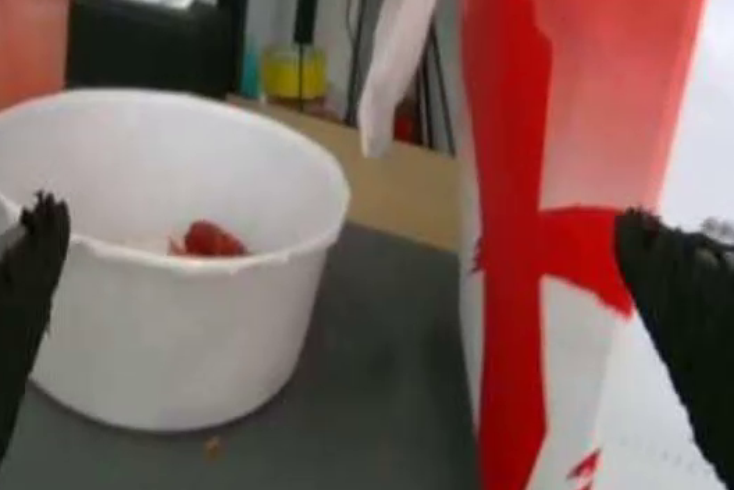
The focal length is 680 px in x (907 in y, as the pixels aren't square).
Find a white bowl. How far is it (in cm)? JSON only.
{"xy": [164, 343], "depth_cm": 33.8}
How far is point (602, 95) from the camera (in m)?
0.244
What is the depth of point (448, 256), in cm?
60.6
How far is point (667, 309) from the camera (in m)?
0.108
